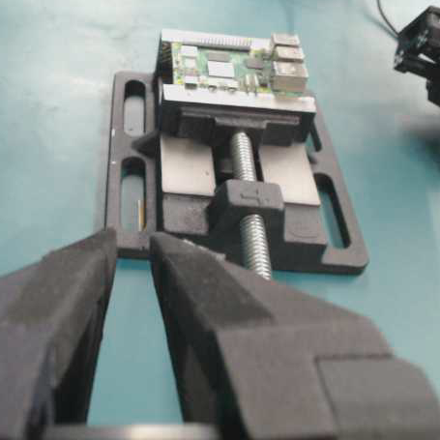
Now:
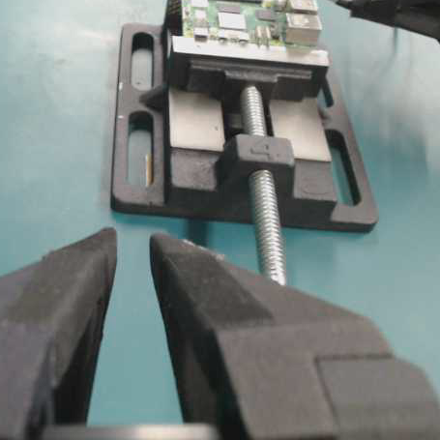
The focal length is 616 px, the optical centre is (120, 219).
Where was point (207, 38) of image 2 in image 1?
[197, 86]
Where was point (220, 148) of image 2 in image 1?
[211, 193]
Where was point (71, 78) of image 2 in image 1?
[64, 125]
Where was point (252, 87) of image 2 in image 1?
[242, 133]
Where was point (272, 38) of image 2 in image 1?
[260, 85]
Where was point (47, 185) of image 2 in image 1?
[41, 230]
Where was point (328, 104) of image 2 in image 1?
[316, 149]
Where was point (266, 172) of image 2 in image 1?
[256, 217]
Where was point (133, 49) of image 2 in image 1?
[126, 96]
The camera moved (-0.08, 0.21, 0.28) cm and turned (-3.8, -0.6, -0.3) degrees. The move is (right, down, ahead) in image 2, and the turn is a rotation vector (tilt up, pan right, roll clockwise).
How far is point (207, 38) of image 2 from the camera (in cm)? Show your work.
In image 1: (197, 86)
Lens distortion: small
Corrected for the turn = (197, 86) rotated by (3.8, 0.6, 0.3) degrees = (206, 43)
Parallax in y = 43 − 38 = 5 px, too small to triangulate
Depth ≈ 40.6 cm
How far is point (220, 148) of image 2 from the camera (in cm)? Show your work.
In image 1: (211, 193)
Lens distortion: small
Corrected for the turn = (211, 193) rotated by (3.8, 0.6, 0.3) degrees = (218, 152)
Parallax in y = 152 − 148 = 4 px, too small to triangulate
Depth ≈ 38.7 cm
